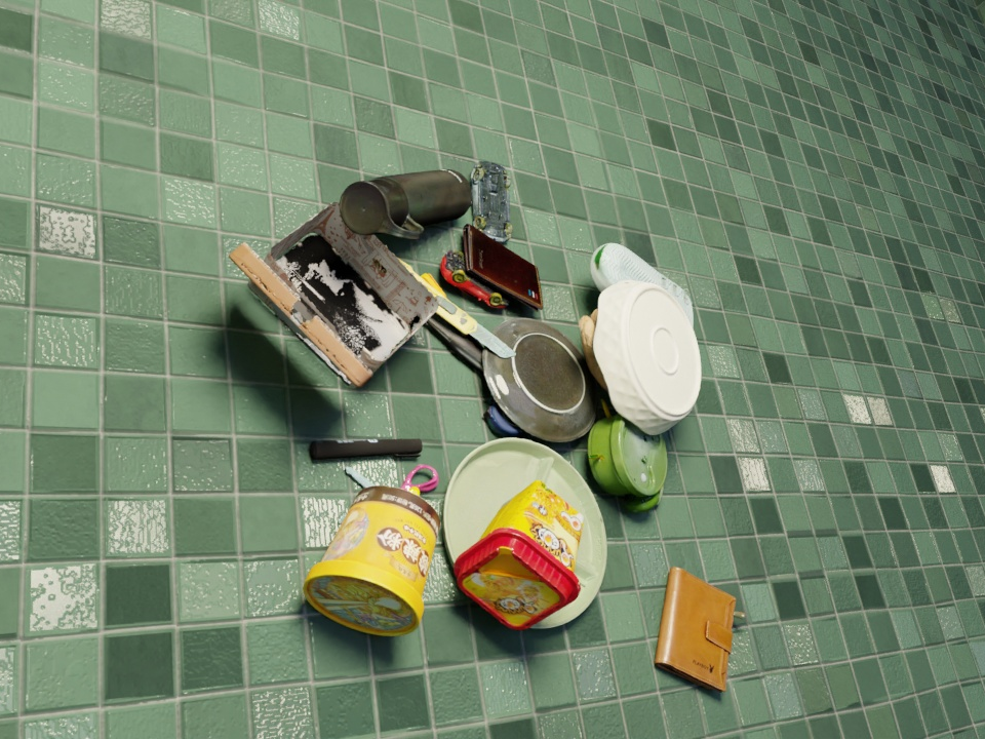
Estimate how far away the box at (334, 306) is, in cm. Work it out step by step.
Edges: (240, 243), (373, 375)
Actual size across the view ≈ 20.3 cm
Size in pixels = √((373 − 240)² + (375 − 243)²) = 187 px
Focal length ≈ 940 px
Distance = focal length × actual size / size in pixels = 940 × 20.3 / 187 = 102.0 cm
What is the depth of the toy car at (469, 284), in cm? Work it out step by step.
Edges: (446, 252), (501, 309)
Actual size across the view ≈ 10.3 cm
Size in pixels = √((501 − 446)² + (309 − 252)²) = 79 px
Distance = focal length × actual size / size in pixels = 940 × 10.3 / 79 = 122.6 cm
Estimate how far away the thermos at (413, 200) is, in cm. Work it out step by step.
Edges: (339, 214), (471, 197)
Actual size across the view ≈ 16.1 cm
Size in pixels = √((471 − 339)² + (214 − 197)²) = 133 px
Distance = focal length × actual size / size in pixels = 940 × 16.1 / 133 = 113.8 cm
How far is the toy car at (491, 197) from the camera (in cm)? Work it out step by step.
Edges: (487, 161), (493, 240)
Actual size across the view ≈ 11.0 cm
Size in pixels = √((493 − 487)² + (240 − 161)²) = 79 px
Distance = focal length × actual size / size in pixels = 940 × 11.0 / 79 = 130.9 cm
